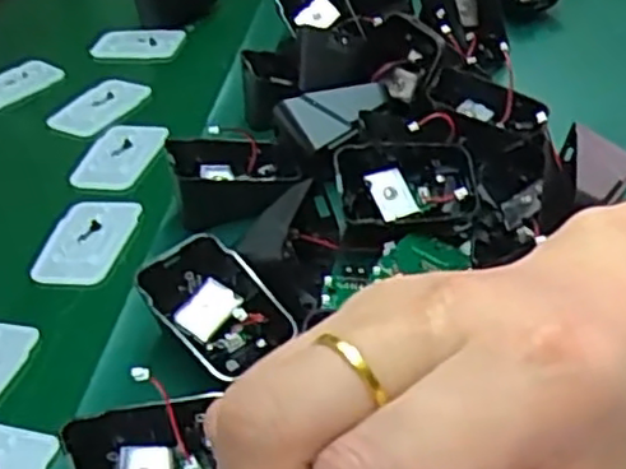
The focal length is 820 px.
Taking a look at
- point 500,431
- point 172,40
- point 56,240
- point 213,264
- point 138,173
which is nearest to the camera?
point 500,431

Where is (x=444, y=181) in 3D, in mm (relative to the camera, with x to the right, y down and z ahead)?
(68, -27, 423)

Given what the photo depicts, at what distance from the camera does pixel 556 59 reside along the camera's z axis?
0.580m

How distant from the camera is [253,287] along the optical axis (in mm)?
369

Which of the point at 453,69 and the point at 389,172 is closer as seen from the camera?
the point at 389,172

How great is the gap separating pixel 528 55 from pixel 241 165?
24.4cm

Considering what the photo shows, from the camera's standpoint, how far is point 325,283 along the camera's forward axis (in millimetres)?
396

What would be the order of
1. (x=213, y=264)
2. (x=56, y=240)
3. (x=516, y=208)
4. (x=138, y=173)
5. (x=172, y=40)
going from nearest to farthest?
(x=213, y=264), (x=516, y=208), (x=56, y=240), (x=138, y=173), (x=172, y=40)

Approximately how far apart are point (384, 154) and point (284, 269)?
0.093m

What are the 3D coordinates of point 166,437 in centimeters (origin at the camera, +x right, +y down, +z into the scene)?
(-5.6, 7.7, 31.6)

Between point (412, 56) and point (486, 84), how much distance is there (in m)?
0.047

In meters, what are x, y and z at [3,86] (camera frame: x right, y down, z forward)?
(-0.228, -0.110, 0.616)

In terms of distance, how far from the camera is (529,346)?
14.4 cm

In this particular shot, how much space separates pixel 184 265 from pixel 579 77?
1.068ft

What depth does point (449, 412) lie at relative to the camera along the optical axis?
0.137m

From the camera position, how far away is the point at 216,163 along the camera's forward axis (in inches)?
17.92

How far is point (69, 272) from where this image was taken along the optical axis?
17.30 inches

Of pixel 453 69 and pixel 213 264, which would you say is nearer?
pixel 213 264

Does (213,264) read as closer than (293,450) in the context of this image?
No

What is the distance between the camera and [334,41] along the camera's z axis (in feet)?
1.568

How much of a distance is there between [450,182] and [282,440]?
30.4 centimetres

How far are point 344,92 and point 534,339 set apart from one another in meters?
0.335

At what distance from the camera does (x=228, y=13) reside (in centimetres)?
68.4
